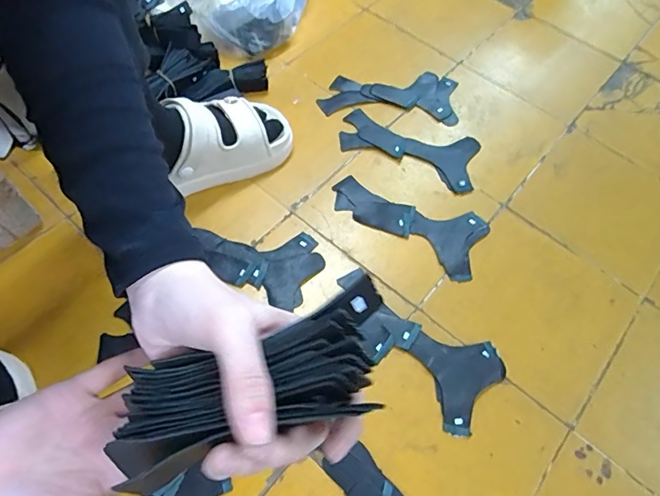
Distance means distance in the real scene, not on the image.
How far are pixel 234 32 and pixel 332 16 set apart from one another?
198 millimetres

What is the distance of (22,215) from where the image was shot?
528 mm

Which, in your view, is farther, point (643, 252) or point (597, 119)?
point (597, 119)

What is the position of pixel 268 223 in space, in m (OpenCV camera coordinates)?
(-0.079, -0.031, 0.592)

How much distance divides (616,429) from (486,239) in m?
0.25

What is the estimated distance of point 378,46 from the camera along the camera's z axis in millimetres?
767

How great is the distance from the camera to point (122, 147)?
27.3 centimetres

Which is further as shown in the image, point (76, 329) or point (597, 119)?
point (597, 119)

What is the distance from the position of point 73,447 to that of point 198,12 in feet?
2.09

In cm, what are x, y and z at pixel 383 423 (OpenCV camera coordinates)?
(5.5, 18.1, 47.3)

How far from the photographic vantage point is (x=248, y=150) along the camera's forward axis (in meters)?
0.58

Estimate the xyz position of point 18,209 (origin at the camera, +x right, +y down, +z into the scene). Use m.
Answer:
(-0.354, -0.044, 0.519)

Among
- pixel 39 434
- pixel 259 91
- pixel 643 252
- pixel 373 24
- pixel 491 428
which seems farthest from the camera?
pixel 373 24

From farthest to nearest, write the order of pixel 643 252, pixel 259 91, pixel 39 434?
pixel 259 91 > pixel 643 252 > pixel 39 434

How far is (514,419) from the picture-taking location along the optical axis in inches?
18.89

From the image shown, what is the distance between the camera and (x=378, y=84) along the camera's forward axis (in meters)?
0.70

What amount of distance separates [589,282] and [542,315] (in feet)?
0.28

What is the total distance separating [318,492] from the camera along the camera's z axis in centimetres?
43.7

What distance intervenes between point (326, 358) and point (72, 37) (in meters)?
0.24

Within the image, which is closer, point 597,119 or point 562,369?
point 562,369

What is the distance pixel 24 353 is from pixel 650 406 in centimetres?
67.5

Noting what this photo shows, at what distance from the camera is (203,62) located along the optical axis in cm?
66.8

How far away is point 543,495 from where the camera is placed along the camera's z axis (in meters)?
0.45
